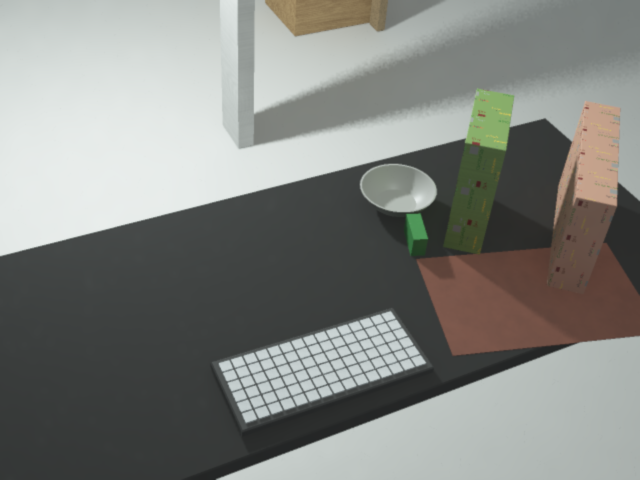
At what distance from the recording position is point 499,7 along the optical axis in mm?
3659

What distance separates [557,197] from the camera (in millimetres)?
1588

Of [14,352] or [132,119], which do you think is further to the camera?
[132,119]

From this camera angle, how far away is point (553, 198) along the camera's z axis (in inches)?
62.71

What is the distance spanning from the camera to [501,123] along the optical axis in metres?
1.370

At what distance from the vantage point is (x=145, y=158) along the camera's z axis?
107.64 inches

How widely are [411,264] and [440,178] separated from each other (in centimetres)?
25.0

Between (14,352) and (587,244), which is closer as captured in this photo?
(14,352)

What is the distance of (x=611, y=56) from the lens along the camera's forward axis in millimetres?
3401

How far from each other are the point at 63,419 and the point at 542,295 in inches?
30.19

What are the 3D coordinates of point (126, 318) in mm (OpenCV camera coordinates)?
(-297, 120, 1311)

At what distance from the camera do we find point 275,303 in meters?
1.353

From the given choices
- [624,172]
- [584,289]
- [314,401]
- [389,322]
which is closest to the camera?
[314,401]

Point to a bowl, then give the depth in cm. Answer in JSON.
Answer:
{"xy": [398, 189], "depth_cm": 157.8}

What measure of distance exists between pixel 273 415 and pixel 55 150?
1823 mm

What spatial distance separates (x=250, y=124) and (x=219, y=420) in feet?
5.555

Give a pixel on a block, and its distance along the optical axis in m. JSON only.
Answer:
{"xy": [415, 234], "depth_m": 1.437}

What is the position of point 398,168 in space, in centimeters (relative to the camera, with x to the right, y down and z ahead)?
(14.5, -13.2, 157.8)

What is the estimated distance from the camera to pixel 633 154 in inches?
114.54
